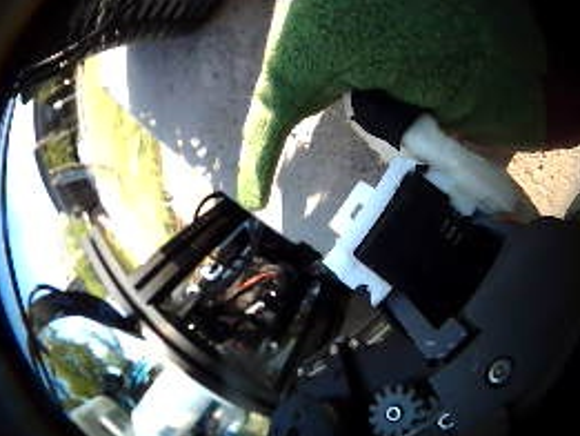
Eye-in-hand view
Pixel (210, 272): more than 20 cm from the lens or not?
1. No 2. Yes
2
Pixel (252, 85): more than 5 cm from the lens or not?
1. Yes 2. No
1
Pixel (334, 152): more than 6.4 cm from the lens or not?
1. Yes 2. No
1
